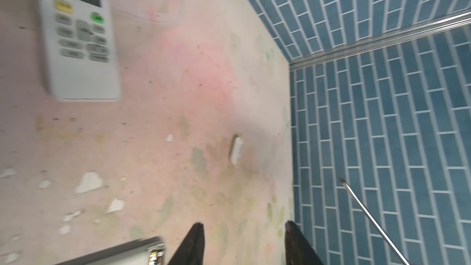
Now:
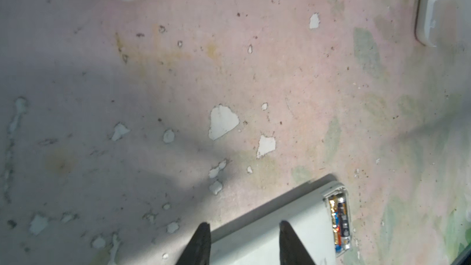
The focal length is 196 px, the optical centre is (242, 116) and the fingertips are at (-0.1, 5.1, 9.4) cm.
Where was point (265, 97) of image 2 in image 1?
[126, 173]
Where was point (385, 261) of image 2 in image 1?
out of view
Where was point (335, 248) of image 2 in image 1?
out of view
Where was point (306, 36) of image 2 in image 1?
[162, 144]
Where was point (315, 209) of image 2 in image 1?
[137, 255]
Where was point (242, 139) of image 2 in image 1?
[100, 197]
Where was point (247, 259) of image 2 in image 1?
out of view
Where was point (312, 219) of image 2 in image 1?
[133, 263]
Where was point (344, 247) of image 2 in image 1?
out of view
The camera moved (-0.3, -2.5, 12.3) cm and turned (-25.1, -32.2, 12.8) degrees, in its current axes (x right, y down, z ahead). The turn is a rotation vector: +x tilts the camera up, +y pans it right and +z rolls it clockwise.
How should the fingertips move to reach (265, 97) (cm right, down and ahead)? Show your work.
In image 1: (126, 173)
Lens distortion: small, but non-square pixels can throw off triangulation
Estimated depth ≈ 13.3 cm
Right of the camera = (x − centre x) × depth / focal length = (265 − 242) × 13.3 / 196 = 1.6 cm
Down from the camera = (y − centre y) × depth / focal length = (97 − 116) × 13.3 / 196 = -1.3 cm
Offset = (right, down, depth) − fingertips = (1.6, -1.3, 13.3) − (-0.1, 5.1, 9.4) = (1.7, -6.4, 3.9) cm
Between the fingers? no
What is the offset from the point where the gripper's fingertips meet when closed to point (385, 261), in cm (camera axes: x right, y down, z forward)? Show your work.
In image 1: out of view, so can't triangulate
Estimated depth ≈ 20.5 cm
Right of the camera ≈ 15.0 cm
Down from the camera ≈ 14.1 cm
Offset = (right, down, depth) − fingertips = (15.0, 14.1, 20.5) − (-0.1, 5.1, 9.4) = (15.1, 9.0, 11.1) cm
Between the fingers? no
